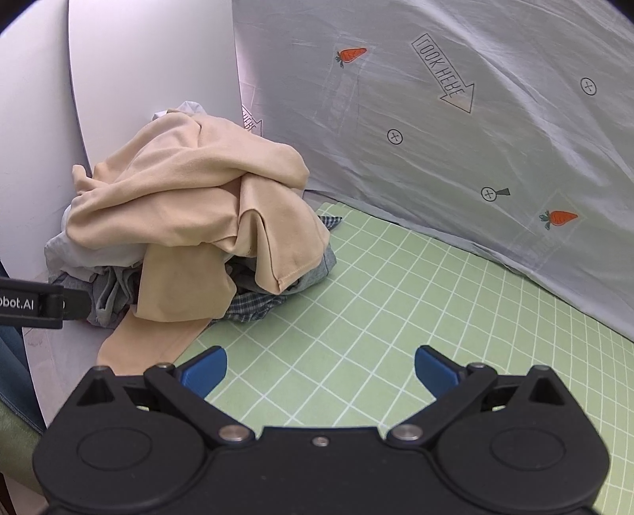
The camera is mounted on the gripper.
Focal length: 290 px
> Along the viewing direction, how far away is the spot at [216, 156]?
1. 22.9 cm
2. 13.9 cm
1. 22.9 cm
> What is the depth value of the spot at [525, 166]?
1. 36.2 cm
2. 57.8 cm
1. 36.2 cm
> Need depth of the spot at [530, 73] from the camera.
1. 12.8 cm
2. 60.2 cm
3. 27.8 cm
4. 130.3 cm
3. 27.8 cm
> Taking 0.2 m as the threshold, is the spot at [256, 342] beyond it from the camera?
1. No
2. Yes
2. Yes
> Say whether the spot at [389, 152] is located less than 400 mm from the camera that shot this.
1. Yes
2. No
2. No
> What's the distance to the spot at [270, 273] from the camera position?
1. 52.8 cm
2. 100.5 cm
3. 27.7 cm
3. 27.7 cm
